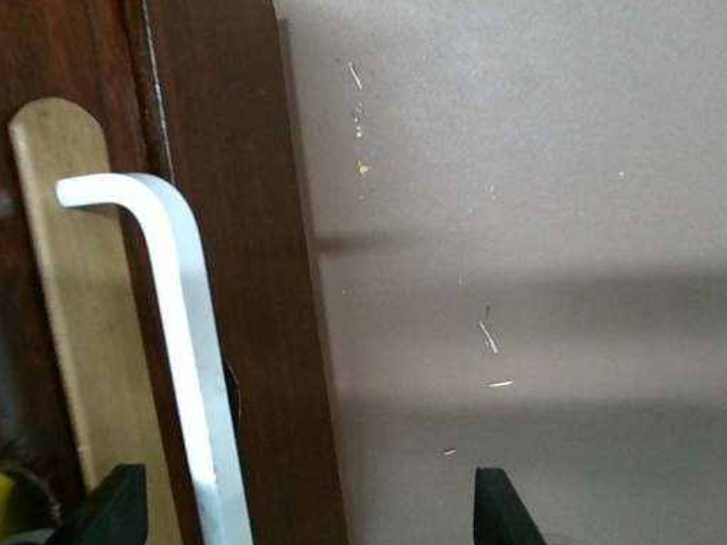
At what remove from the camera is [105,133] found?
0.524ft

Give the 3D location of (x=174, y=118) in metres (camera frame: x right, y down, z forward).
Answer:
(-0.063, -0.051, 0.183)

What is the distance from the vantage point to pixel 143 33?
17.5cm

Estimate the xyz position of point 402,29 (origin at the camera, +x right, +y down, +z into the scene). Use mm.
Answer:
(18, -113, 259)

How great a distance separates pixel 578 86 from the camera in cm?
24.2

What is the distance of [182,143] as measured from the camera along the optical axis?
187 mm

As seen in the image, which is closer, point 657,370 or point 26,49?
point 26,49

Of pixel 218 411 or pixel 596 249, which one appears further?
pixel 596 249

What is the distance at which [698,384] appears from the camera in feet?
0.823

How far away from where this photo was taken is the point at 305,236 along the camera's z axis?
11.51 inches

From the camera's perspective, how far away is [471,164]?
0.261 meters

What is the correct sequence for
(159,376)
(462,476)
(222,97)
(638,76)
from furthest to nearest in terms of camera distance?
(462,476) → (638,76) → (222,97) → (159,376)

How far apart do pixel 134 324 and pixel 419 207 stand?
15.4 centimetres

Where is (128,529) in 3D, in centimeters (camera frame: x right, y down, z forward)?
(-5.9, 6.5, 13.8)

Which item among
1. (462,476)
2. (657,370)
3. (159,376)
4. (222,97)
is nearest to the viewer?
(159,376)

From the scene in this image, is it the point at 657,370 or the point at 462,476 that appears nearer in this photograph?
the point at 657,370

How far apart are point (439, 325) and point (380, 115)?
0.352 feet

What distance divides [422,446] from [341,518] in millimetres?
60

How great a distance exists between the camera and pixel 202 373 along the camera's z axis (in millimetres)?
140

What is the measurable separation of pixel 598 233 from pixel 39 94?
22.0 cm

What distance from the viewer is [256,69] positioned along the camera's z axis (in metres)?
0.242

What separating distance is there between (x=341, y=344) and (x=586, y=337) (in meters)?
0.121

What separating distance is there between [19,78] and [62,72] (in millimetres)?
15
